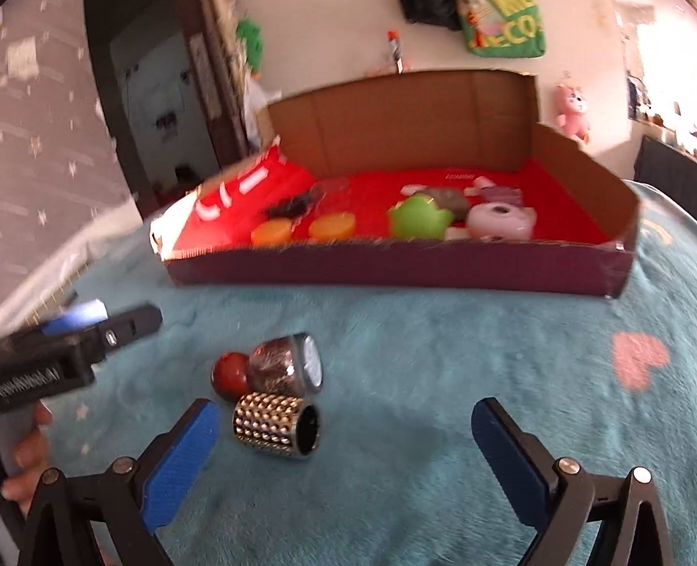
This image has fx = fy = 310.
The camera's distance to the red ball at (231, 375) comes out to 13.1 centimeters.
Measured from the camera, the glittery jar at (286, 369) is 12.8 centimeters away.
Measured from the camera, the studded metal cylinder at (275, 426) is 10.2 centimeters away.
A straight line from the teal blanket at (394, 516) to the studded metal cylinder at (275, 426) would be 5.6 centimeters long.
